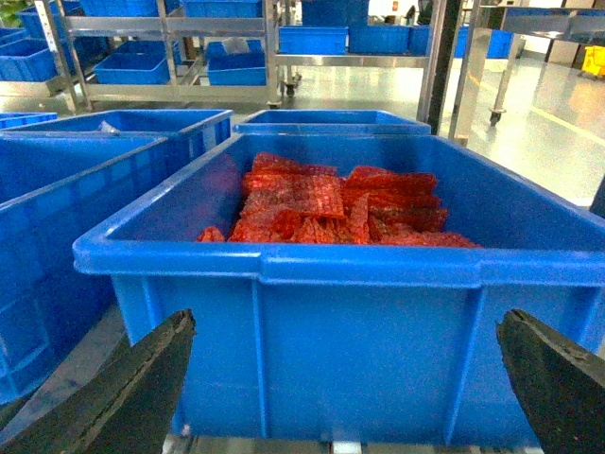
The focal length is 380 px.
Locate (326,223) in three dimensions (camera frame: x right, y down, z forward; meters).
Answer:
(0.022, -0.014, 0.497)

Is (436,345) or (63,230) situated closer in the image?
(436,345)

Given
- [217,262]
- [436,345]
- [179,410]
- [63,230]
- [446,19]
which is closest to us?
[217,262]

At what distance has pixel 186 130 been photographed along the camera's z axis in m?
0.695

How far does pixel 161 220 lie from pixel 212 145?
607mm

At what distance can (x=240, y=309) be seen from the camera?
230mm

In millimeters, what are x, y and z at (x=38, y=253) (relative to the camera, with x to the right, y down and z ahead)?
(-241, 16, 334)

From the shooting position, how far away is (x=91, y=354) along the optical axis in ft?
1.142

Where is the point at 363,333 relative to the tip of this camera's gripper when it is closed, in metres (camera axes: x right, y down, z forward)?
(0.025, 0.039, 0.135)

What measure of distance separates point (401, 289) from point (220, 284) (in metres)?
0.105

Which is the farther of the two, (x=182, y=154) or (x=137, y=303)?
(x=182, y=154)

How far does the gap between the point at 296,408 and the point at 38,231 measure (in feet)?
0.887

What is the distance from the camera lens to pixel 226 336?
0.240 m

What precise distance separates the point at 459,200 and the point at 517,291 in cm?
30.9

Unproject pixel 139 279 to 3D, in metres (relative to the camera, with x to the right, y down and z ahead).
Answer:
(-0.101, 0.027, 0.224)

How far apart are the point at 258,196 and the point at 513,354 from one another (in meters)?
0.488

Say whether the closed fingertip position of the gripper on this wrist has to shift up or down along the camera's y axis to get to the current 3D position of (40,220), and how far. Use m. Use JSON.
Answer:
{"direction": "up", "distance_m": 0.035}

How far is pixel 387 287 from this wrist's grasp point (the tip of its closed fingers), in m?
0.124

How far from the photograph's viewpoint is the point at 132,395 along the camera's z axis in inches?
2.80

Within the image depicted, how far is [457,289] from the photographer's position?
0.218 meters

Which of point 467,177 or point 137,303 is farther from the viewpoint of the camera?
point 467,177

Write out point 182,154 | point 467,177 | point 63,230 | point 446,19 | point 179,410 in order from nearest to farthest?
point 179,410
point 63,230
point 467,177
point 182,154
point 446,19

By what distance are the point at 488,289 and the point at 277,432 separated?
182 mm

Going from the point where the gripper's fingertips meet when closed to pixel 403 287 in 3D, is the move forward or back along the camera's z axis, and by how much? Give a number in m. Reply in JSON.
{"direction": "forward", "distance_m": 0.118}

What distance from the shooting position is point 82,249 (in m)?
0.217

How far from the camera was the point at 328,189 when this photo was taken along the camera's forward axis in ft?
1.803

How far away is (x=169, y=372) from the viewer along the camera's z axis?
8.5 cm
